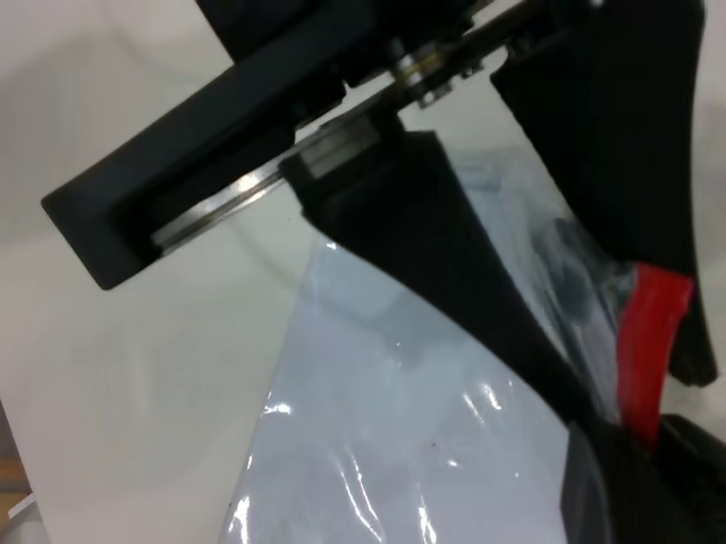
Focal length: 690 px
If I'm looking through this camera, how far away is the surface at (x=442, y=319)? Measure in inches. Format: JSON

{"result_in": 10.5}

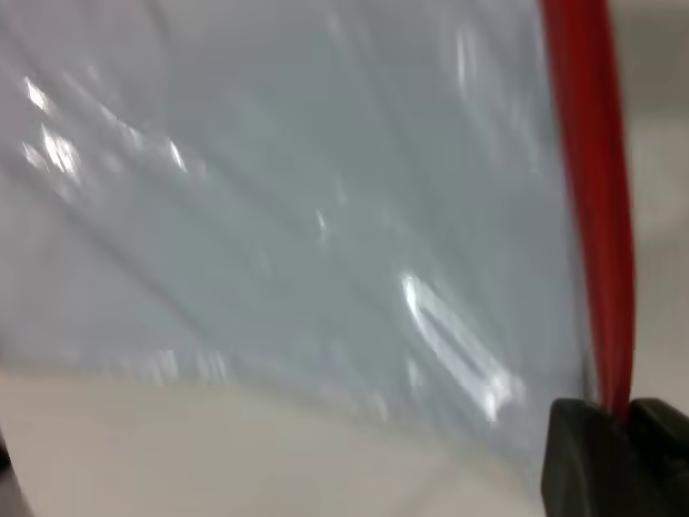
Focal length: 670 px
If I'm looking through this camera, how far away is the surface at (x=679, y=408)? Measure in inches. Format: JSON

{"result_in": 7.6}

